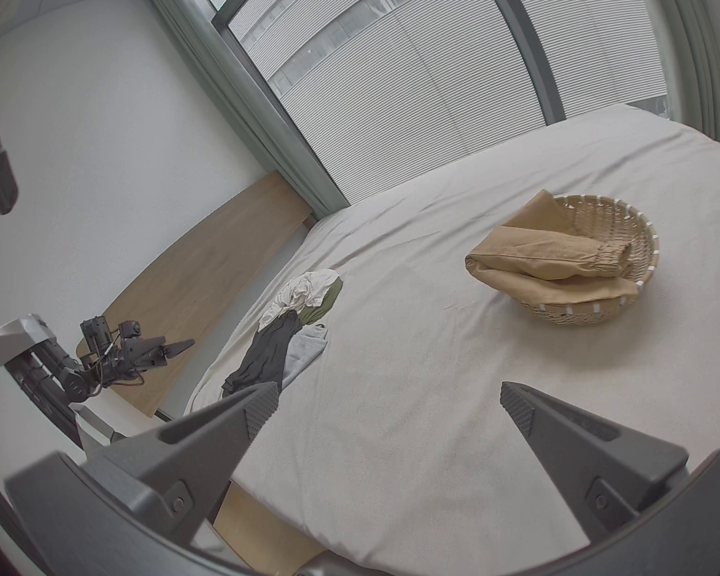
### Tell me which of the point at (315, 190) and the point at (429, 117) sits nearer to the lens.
the point at (429, 117)

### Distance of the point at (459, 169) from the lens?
approximately 95.7 cm

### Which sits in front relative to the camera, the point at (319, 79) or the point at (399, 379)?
the point at (399, 379)

